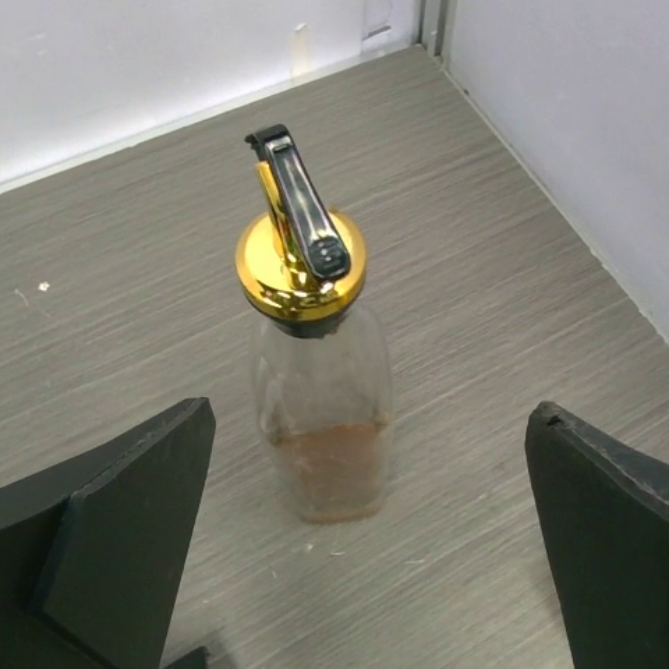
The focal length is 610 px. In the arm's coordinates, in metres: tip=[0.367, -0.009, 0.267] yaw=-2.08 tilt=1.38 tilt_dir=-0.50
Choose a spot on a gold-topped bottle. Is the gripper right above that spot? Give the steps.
Gold-topped bottle: at (319, 347)
Where the gripper would land: (374, 569)
Offset right in the image ~ -0.015 m
Offset up in the image ~ 0.033 m
Image right, in the arm's axes = (cos(yaw), sin(yaw)) = (cos(-2.08), sin(-2.08)) = (-0.487, -0.873)
Image up, in the arm's axes = (-sin(yaw), cos(yaw)) = (0.873, -0.487)
Move = offset right * image right + offset up * image up = -0.015 * (-0.487, -0.873) + 0.033 * (0.873, -0.487) = (0.036, -0.003) m
New position = tip + move = (0.367, -0.009) + (0.036, -0.003) = (0.403, -0.012) m
Length of the move = sqrt(0.036**2 + (-0.003)**2) = 0.036 m
Lined up (within 0.02 m)? 0.036 >= 0.02, so no
